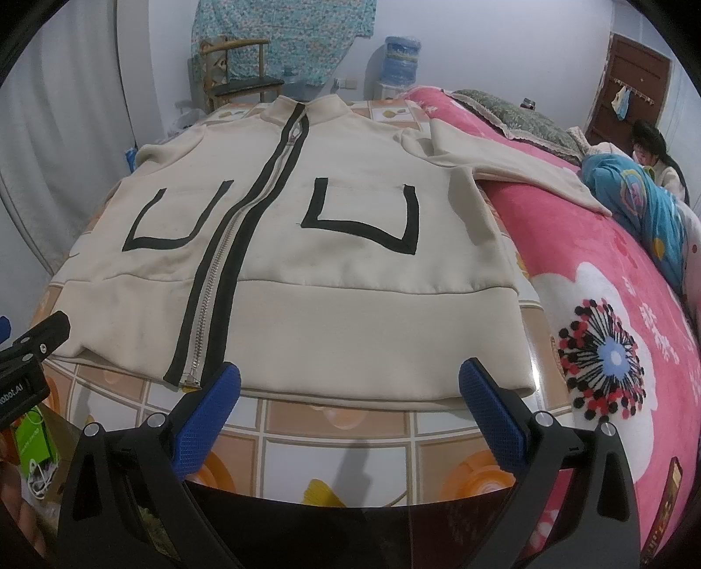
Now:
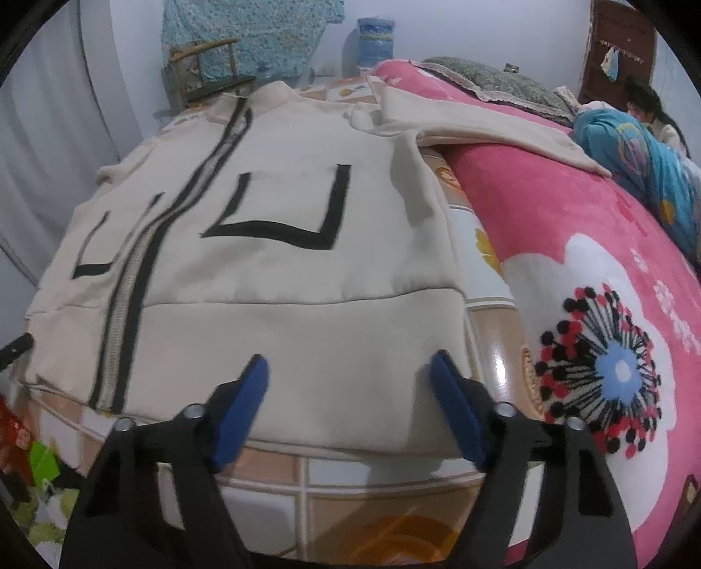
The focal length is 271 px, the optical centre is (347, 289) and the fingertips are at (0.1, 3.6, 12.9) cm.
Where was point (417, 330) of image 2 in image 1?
[491, 316]
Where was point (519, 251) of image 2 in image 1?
[543, 271]
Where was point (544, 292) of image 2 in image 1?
[560, 301]
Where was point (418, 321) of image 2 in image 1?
[492, 309]
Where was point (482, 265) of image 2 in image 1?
[522, 277]
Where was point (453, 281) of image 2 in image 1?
[512, 283]
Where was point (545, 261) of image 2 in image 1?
[561, 279]
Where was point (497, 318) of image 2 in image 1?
[534, 314]
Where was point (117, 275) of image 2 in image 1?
[200, 251]
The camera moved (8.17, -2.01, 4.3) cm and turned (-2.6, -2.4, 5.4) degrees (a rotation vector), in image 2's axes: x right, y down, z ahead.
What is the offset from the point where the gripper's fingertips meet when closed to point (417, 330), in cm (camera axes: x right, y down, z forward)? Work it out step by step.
Same point in image 1: (491, 316)
Lens distortion: too large to triangulate
Depth ≈ 13.9 cm
Right of the camera = (x − centre x) × depth ÷ focal length = (417 − 347) × 13.9 ÷ 271 = 3.6 cm
Down from the camera = (y − centre y) × depth ÷ focal length = (330 − 289) × 13.9 ÷ 271 = 2.1 cm
From the fingertips = (right, down, depth) − fingertips = (3.6, 2.1, 13.9) − (0.1, 3.6, 12.9) = (3.5, -1.5, 1.0) cm
Between the fingers? maybe
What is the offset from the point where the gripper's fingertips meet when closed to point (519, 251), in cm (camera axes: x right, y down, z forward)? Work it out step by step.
Same point in image 1: (543, 271)
Lens distortion: too large to triangulate
Depth ≈ 18.0 cm
Right of the camera ≈ 13.5 cm
Down from the camera ≈ -3.0 cm
From the fingertips = (right, down, depth) − fingertips = (13.5, -3.0, 18.0) − (0.1, 3.6, 12.9) = (13.4, -6.6, 5.1) cm
Between the fingers? no
